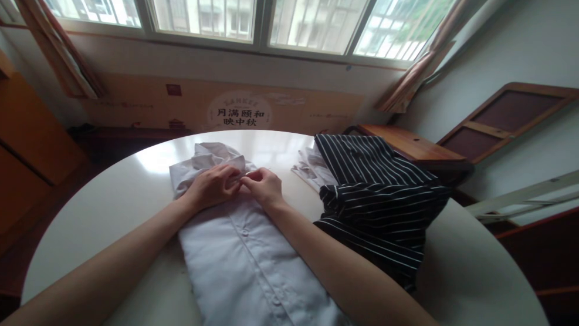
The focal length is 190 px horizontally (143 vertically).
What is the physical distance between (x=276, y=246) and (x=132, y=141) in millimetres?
1737

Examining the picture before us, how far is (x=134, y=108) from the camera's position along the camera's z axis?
1254 mm

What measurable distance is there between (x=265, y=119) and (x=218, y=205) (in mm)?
1444

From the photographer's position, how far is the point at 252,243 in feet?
0.834

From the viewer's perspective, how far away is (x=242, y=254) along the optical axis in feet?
0.775

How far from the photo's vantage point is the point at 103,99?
3.731 ft

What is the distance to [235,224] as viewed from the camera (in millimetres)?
278

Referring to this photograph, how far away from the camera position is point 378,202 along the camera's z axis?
0.976ft

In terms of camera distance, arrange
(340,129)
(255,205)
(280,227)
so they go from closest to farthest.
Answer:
(280,227) < (255,205) < (340,129)

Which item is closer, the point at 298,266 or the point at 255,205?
the point at 298,266

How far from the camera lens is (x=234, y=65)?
128.5 cm

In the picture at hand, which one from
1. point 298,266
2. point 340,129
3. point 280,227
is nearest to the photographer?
point 298,266

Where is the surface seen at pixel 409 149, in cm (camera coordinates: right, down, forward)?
(80.0, -11.7, 144.0)

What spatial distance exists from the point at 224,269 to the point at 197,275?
0.106 ft

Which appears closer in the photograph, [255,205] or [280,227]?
[280,227]

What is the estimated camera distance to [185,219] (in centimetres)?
25.5

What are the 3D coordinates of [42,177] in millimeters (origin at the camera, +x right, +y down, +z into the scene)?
(-1327, 95, 788)

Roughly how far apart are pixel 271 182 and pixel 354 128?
1544 mm

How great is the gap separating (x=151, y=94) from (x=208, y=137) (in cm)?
72.5

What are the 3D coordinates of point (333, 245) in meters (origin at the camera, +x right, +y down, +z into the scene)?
(0.055, 0.138, 0.240)

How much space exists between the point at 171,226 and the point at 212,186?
0.318ft

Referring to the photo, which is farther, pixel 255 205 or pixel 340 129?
pixel 340 129

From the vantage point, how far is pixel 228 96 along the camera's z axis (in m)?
1.409
